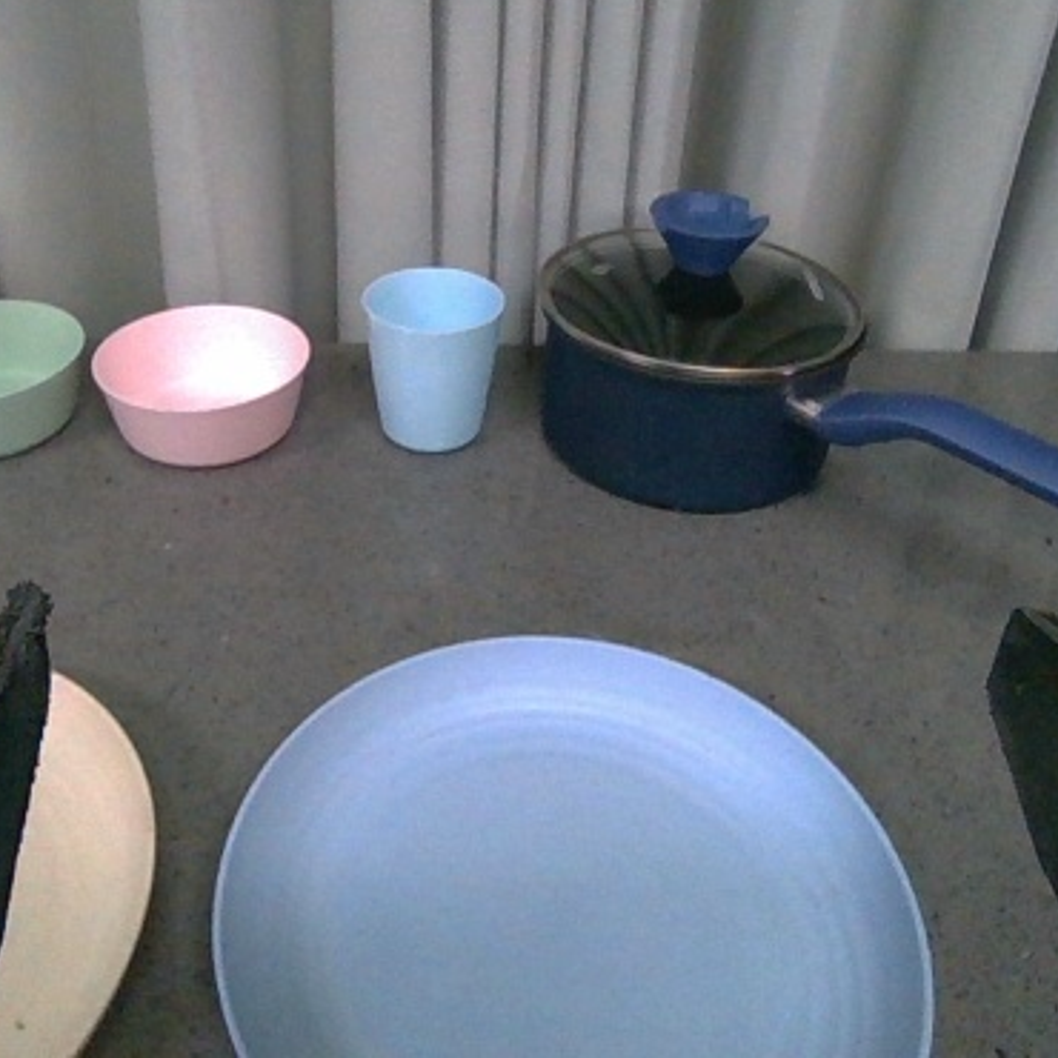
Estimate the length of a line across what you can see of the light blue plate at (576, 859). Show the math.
True span ~ 22.2 cm
Opposite edges: (224, 847), (893, 847)
Apparent span = 893 - 224 = 669 px
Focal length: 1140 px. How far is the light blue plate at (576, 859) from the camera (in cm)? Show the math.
Depth = focal length * true span / apparent span = 1140 * 22.2 / 669 = 37.8 cm
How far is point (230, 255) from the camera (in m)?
0.693
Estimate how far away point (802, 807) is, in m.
0.404
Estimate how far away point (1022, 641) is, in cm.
9.7
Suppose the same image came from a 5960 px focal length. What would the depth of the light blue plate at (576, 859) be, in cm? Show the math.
Depth = focal length * true span / apparent span = 5960 * 22.2 / 669 = 197.8 cm
